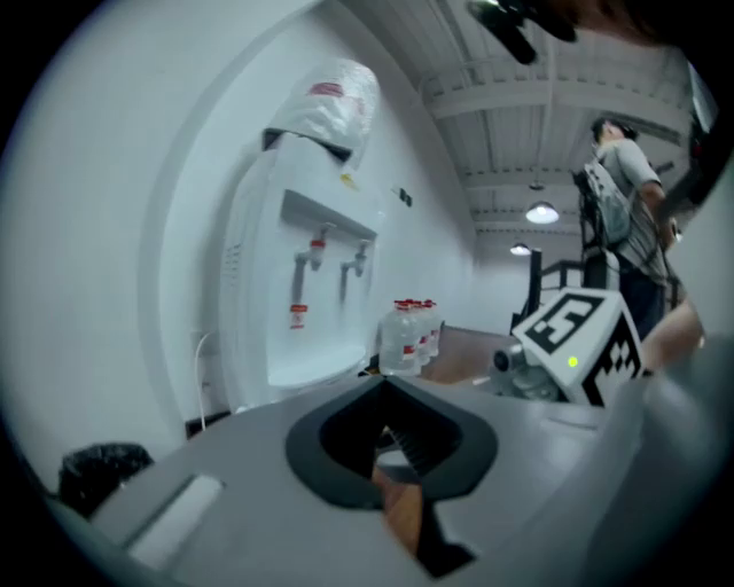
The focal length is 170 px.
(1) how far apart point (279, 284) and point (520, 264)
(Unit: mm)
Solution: It comes to 4568 mm.
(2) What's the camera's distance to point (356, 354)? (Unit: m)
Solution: Depth: 0.383 m.
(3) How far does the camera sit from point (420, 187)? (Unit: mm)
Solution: Roughly 1445 mm.
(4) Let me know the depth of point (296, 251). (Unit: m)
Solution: Somewhere near 0.278 m.
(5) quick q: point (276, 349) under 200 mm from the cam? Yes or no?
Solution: No.
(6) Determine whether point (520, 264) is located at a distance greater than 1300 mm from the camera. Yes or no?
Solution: Yes.
